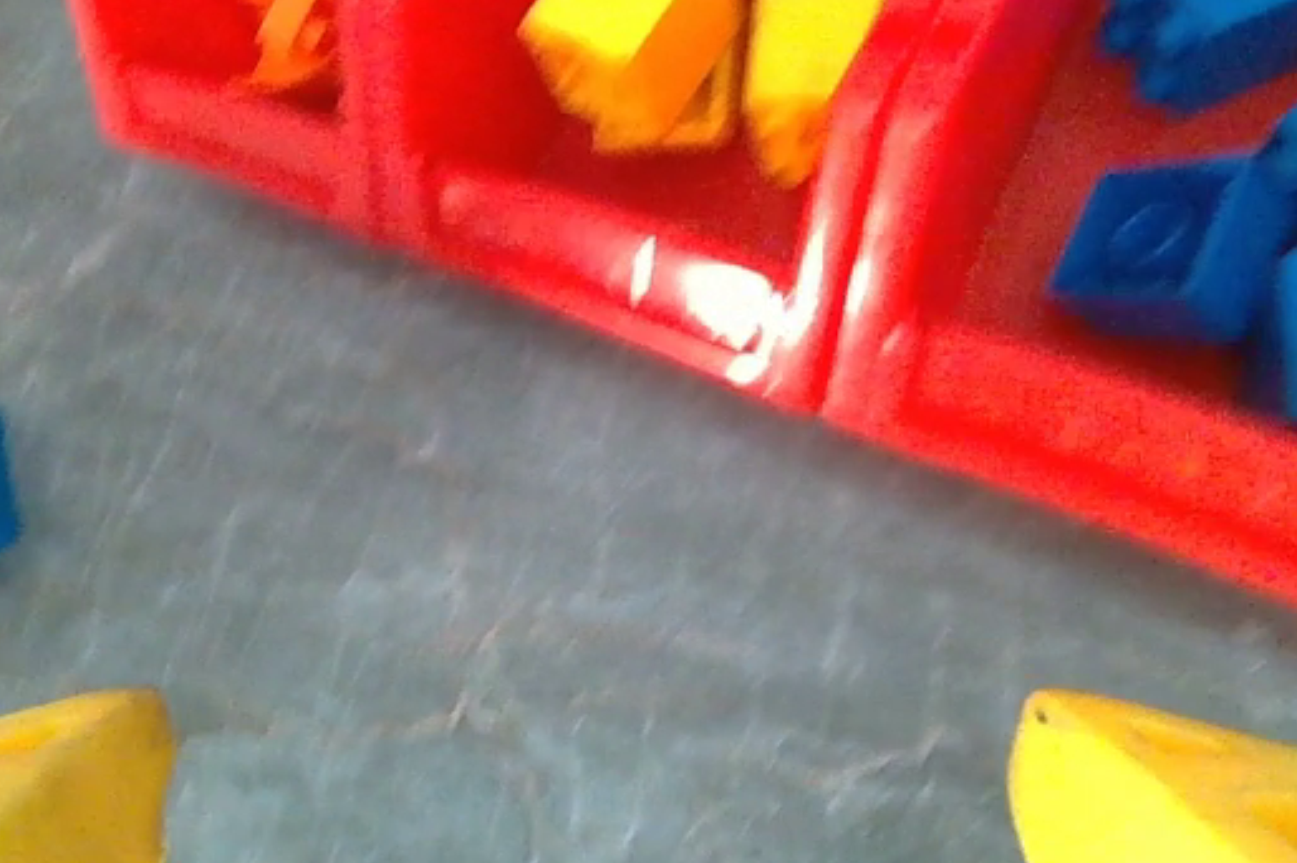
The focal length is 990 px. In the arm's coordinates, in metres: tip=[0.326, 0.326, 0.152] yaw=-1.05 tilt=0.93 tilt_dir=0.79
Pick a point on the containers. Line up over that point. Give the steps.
Containers: pixel (606, 263)
Going straight down, the gripper lands at: (802, 781)
Offset right in the picture ≈ -0.027 m
Offset up in the picture ≈ 0.107 m
Picture right, in the arm's axes = (cos(yaw), sin(yaw)) = (cos(-1.05), sin(-1.05)) = (0.498, -0.867)
Picture up, in the arm's axes = (-sin(yaw), cos(yaw)) = (0.867, 0.498)
Move = offset right · picture right + offset up · picture up = -0.027 · (0.498, -0.867) + 0.107 · (0.867, 0.498) = (0.079, 0.077) m
Target = tip + move = (0.326, 0.326) + (0.079, 0.077) = (0.405, 0.403) m
Length of the move = √(0.079² + 0.077²) = 0.110 m
Lined up before the move (within 0.02 m)? 0.110 ≥ 0.02, so no
